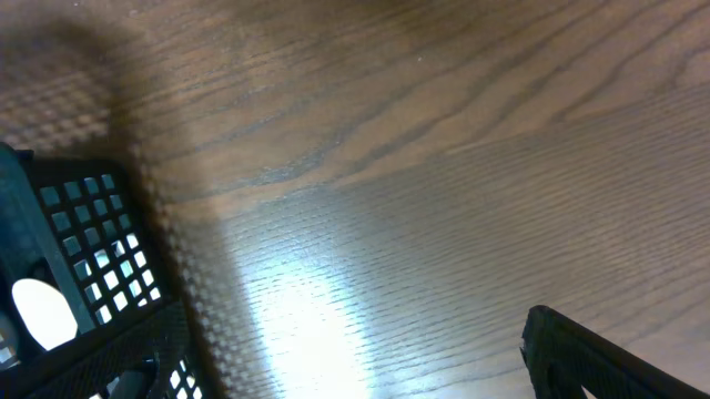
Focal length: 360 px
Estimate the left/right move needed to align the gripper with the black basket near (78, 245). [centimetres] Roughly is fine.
13 cm left.
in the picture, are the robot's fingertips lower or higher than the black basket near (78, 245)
Lower.
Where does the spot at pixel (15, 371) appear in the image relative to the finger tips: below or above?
Below.
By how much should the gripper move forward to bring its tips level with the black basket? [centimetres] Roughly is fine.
7 cm.
